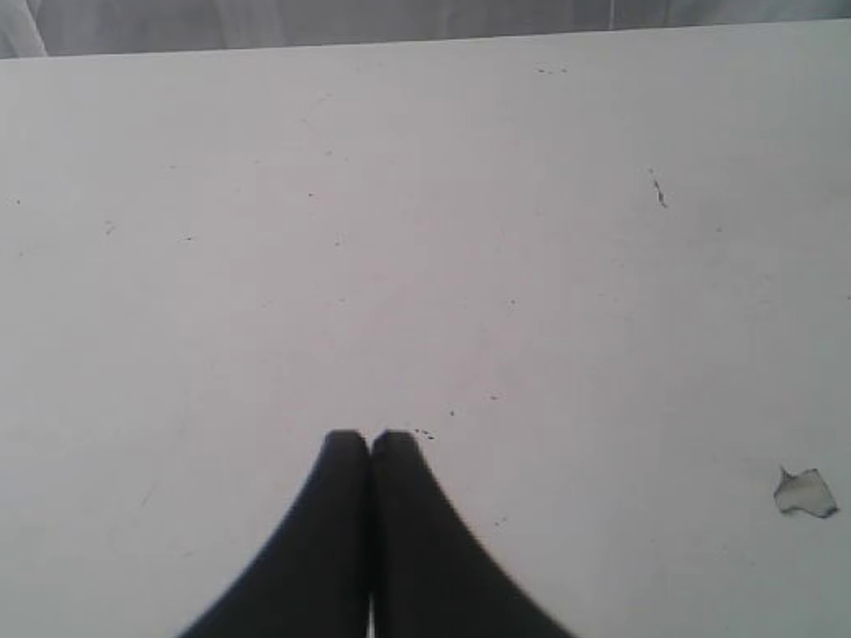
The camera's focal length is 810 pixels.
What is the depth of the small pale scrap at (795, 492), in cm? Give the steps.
Actual size: about 2.0 cm
Edges: (774, 492), (831, 494)
Apparent size = sqrt((831 - 774)^2 + (494 - 492)^2) = 57 px
Distance from the camera = focal length * actual size / apparent size = 810 * 2.0 / 57 = 28.4 cm
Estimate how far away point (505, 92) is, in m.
0.596
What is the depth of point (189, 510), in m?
0.313
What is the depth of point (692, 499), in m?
0.300
